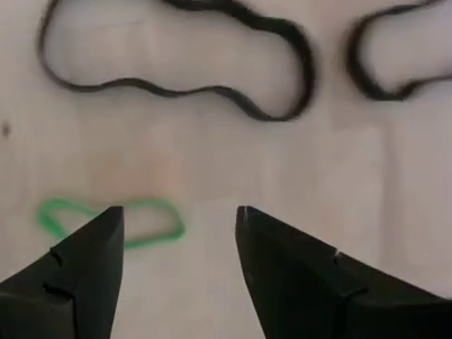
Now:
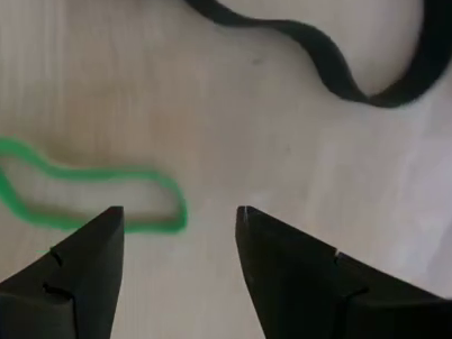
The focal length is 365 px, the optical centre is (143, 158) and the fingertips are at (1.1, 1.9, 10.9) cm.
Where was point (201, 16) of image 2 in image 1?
[158, 96]
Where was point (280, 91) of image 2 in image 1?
[220, 128]
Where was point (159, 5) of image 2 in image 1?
[130, 98]
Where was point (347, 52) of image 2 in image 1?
[254, 93]
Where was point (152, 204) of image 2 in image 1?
[158, 222]
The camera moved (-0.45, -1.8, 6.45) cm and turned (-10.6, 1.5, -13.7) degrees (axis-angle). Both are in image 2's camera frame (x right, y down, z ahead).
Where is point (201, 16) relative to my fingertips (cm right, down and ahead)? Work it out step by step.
In image 1: (158, 96)
Lens distortion: small
Without the rotation = (158, 96) rotated by (10.6, -1.5, 13.7) degrees = (172, 29)
Shift in x = 172 - 201 = -29 px
Pixels from centre = 172 - 143 = 29 px
Depth = (focal length × move right - pixels from centre × move ahead) / shift = (365 × (-0.45) - 29 × 6.45) / (-29) = (-164.25 - 187.05) / (-29) = -351.3 / (-29) = 12.1 cm
Right of the camera = (x - centre x) × depth / focal length = (201 - 143) × 12.1 / 365 = 1.9 cm
Down from the camera = (y - centre y) × depth / focal length = (16 - 158) × 12.1 / 365 = -4.7 cm
Offset = (right, down, depth) - fingertips = (1.9, -4.7, 12.1) - (1.1, 1.9, 10.9) = (0.8, -6.6, 1.2) cm
If I closed now, would that point be between the fingertips? no
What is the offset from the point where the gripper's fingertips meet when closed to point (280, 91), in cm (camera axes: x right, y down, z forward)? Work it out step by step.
In image 1: (220, 128)
Lens distortion: small
Without the rotation = (220, 128) rotated by (10.6, -1.5, 13.7) degrees = (225, 78)
Shift in x = 225 - 280 = -55 px
Pixels from centre = 225 - 143 = 82 px
Depth = (focal length × move right - pixels from centre × move ahead) / shift = (365 × (-0.45) - 82 × 6.45) / (-55) = (-164.25 - 528.9) / (-55) = -693.15 / (-55) = 12.6 cm
Right of the camera = (x - centre x) × depth / focal length = (280 - 143) × 12.6 / 365 = 4.7 cm
Down from the camera = (y - centre y) × depth / focal length = (91 - 158) × 12.6 / 365 = -2.3 cm
Offset = (right, down, depth) - fingertips = (4.7, -2.3, 12.6) - (1.1, 1.9, 10.9) = (3.6, -4.2, 1.7) cm
If I closed now, would that point be between the fingertips? no
